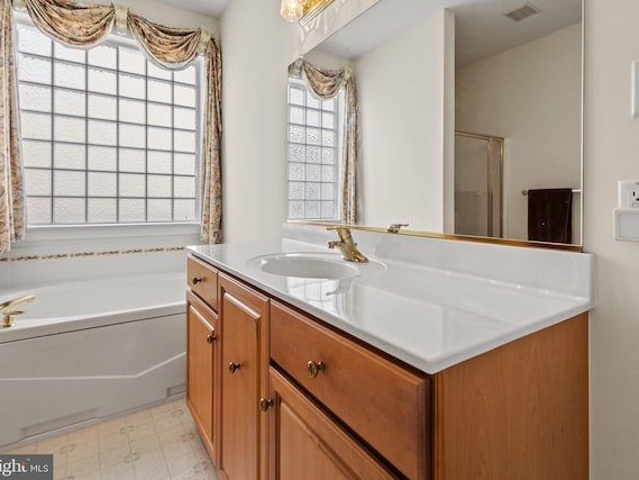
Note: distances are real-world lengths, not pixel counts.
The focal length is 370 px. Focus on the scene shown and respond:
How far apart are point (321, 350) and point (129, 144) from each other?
3040 mm

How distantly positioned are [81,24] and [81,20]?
0.02 meters

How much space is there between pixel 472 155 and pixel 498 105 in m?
0.15

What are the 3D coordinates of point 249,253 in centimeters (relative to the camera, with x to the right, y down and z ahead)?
(-30, 6, 159)

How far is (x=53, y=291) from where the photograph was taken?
8.54 ft

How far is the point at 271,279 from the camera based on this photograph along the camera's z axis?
106 cm

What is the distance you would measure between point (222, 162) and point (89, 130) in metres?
1.03

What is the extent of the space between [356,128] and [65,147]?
2.48 meters

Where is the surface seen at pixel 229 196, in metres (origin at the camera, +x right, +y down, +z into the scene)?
(-0.74, -0.37, 3.10)

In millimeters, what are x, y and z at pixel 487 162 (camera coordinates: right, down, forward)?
(494, -227, 1054)

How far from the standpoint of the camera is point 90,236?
2900 millimetres

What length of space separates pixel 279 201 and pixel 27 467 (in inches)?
66.2

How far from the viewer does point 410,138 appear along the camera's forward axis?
1333 mm

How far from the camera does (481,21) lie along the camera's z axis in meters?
1.05

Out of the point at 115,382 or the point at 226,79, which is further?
the point at 226,79

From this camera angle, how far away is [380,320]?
2.24 feet

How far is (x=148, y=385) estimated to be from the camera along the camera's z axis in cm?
207

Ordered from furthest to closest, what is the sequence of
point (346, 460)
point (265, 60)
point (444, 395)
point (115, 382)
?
point (265, 60) > point (115, 382) > point (346, 460) > point (444, 395)

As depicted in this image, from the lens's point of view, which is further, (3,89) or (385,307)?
(3,89)

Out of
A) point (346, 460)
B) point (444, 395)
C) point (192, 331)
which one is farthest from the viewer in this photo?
point (192, 331)

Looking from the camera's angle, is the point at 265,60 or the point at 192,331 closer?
the point at 192,331

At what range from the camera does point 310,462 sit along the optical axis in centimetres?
79

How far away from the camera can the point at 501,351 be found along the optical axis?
0.62 m
